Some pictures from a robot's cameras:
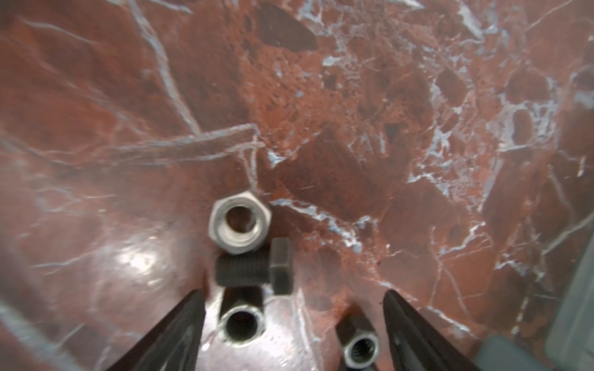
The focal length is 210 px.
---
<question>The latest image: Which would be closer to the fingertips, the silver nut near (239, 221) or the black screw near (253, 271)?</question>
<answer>The black screw.</answer>
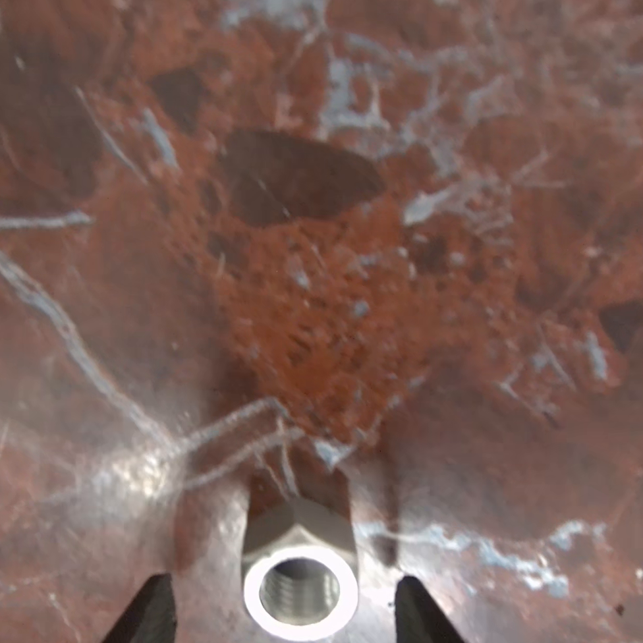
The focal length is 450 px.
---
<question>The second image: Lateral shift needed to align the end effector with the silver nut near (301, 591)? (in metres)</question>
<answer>0.003 metres right.</answer>
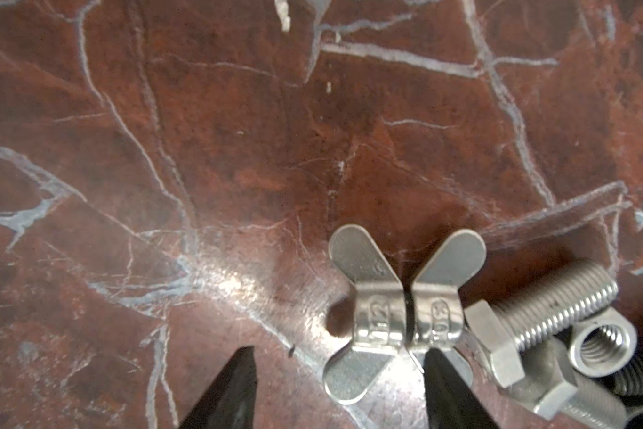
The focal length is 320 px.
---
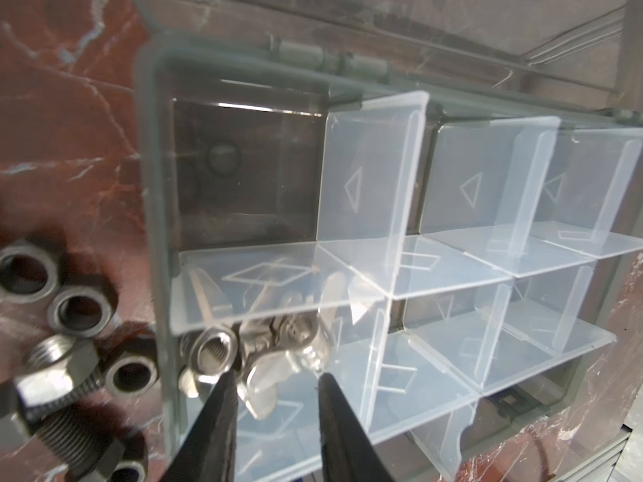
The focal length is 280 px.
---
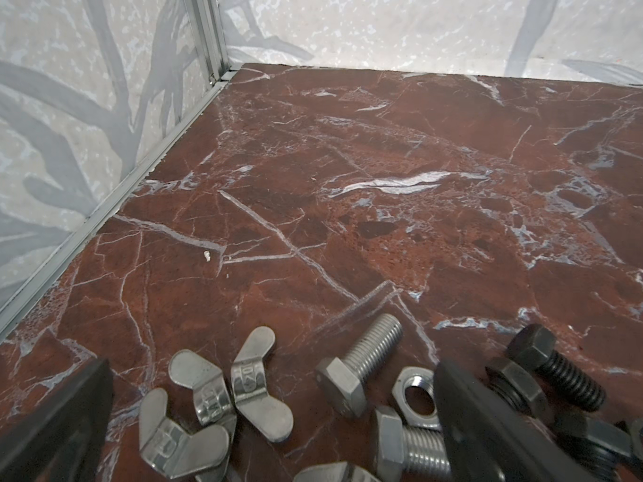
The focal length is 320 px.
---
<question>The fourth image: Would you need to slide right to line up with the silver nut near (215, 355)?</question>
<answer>No.</answer>
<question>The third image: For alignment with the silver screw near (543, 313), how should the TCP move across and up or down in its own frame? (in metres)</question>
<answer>0.066 metres right / 0.007 metres up.</answer>
